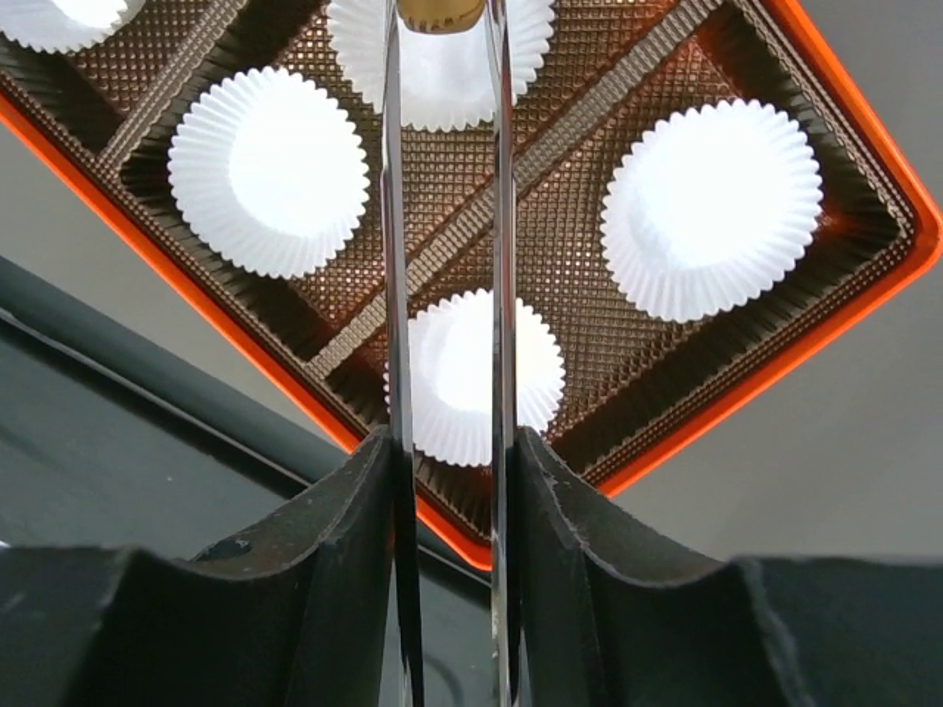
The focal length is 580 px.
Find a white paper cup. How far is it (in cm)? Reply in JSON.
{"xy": [712, 202], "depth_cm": 20.3}
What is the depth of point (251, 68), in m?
0.212
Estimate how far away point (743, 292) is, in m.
0.210
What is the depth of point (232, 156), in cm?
22.2
